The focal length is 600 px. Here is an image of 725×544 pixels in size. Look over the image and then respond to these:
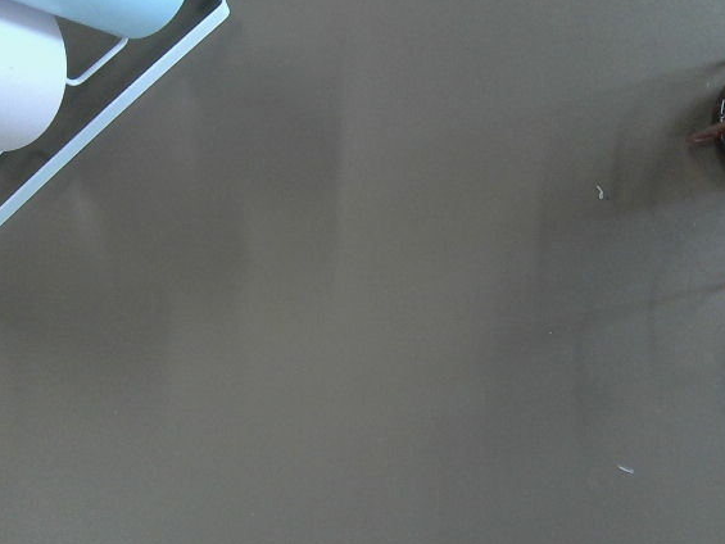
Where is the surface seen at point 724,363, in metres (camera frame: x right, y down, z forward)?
(0.215, 0.055, 0.359)

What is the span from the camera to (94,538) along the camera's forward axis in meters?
0.34

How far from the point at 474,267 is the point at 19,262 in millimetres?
268

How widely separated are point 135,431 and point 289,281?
125mm

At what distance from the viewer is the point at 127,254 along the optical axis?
349mm

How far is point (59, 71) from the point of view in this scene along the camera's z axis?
25.8cm

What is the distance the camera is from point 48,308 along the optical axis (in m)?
0.34

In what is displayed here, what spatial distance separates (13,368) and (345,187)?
0.727 ft

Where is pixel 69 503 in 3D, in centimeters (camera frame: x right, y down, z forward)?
(-16.9, 13.4, 34.0)

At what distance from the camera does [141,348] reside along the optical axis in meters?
0.35

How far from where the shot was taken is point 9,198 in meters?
0.34

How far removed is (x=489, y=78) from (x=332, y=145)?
0.337 feet

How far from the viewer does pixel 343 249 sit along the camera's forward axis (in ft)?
1.16

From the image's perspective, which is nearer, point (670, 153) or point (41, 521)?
point (41, 521)

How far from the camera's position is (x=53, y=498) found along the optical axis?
34.0 centimetres

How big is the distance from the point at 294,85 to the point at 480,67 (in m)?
0.11

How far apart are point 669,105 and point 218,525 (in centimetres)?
36.6

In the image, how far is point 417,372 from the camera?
352 millimetres

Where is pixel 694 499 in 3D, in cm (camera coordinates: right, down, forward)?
(19.5, 13.4, 35.4)
